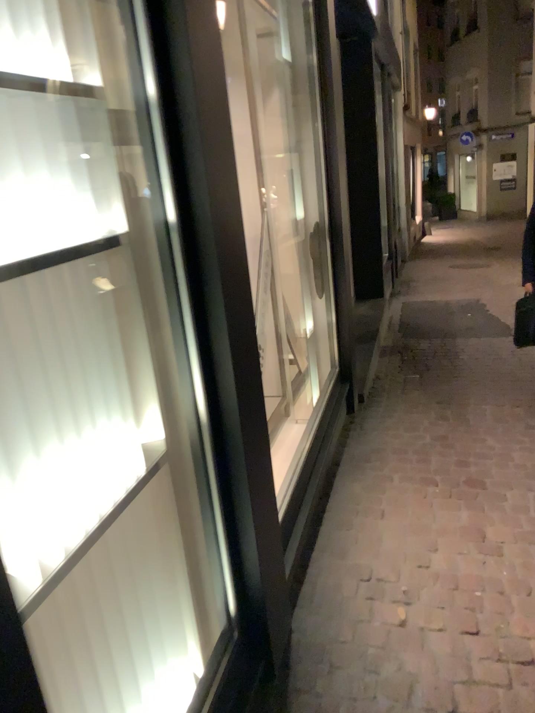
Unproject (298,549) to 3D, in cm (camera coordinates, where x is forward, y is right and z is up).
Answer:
(232, 13, -79)

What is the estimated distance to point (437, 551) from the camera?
2229 mm

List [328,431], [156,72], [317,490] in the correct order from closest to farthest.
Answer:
[156,72] → [317,490] → [328,431]

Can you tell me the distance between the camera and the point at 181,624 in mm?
2035

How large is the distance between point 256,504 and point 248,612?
293 mm

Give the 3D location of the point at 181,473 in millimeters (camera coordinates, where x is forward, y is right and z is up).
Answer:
(1542, -223, -327)

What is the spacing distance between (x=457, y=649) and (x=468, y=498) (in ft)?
3.00

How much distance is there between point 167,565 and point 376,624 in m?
0.79

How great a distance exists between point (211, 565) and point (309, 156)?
2383 millimetres

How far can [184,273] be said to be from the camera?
4.39 feet

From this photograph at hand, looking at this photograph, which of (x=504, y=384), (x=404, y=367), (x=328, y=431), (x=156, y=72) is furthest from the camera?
(x=404, y=367)

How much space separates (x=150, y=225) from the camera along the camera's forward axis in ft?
4.56

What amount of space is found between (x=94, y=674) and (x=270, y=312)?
2253 mm

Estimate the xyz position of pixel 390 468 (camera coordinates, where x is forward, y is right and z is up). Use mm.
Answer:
(2941, 618, -595)

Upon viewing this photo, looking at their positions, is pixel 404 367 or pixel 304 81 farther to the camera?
pixel 404 367

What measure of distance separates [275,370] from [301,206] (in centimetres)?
100

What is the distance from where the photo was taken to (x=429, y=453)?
3.06 meters

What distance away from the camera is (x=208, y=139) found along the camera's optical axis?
1.36 metres

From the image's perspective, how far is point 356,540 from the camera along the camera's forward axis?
2.35m

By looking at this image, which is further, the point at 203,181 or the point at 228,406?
the point at 228,406

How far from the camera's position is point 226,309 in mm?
1407

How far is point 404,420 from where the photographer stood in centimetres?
354

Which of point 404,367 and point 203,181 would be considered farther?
point 404,367
